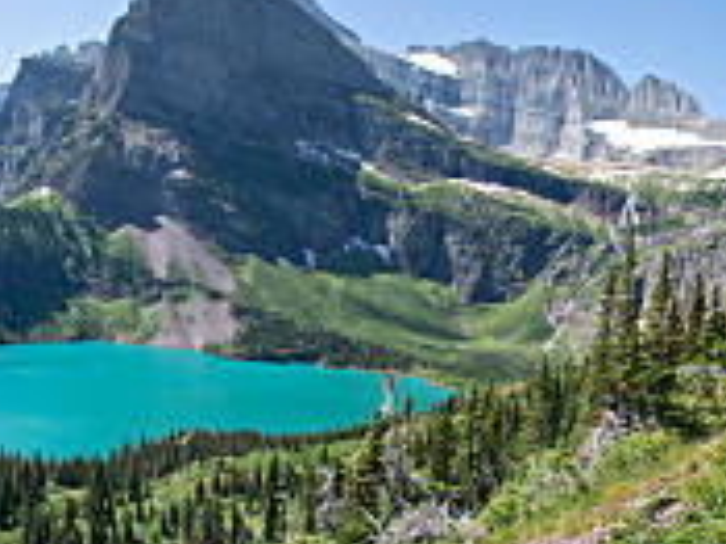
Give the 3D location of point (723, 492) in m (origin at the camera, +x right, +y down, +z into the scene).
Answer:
(5.75, 3.59, 17.11)

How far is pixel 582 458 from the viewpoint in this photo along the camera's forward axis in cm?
3344

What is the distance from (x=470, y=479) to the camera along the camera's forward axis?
6514 cm

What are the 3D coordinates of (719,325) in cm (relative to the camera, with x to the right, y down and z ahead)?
(2516, 395, 7600)

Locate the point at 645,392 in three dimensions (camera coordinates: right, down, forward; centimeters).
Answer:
(1194, 526, 4544)

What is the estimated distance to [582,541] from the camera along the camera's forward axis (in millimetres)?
20058

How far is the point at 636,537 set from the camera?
1734cm

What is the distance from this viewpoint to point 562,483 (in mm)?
29311

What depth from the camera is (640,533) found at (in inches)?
698

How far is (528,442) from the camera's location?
244ft

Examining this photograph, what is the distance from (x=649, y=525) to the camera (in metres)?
18.0

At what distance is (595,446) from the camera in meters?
35.1
